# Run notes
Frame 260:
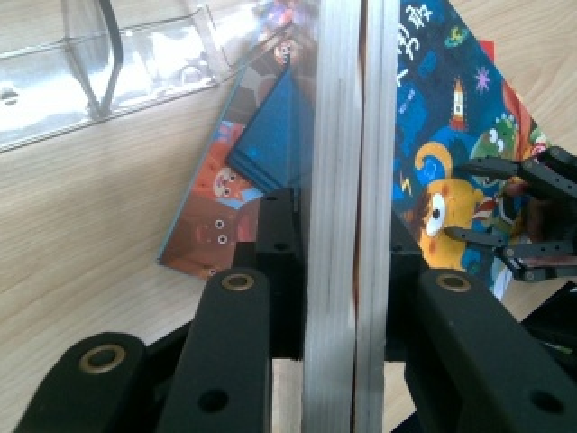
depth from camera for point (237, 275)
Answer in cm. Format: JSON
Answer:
{"result_cm": 8}
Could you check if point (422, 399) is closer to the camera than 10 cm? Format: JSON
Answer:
{"result": true}
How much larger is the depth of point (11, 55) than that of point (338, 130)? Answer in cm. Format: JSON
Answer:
{"result_cm": 13}
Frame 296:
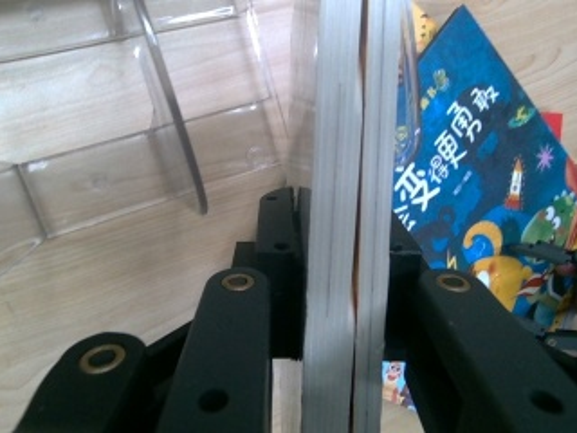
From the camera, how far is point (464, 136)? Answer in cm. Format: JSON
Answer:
{"result_cm": 30}
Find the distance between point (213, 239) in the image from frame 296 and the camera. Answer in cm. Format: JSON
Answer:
{"result_cm": 27}
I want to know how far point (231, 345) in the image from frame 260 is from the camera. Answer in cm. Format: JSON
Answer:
{"result_cm": 6}
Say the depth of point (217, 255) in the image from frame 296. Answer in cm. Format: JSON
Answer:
{"result_cm": 27}
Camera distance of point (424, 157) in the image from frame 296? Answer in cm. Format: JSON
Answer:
{"result_cm": 29}
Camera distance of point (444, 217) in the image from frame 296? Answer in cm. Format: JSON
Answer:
{"result_cm": 30}
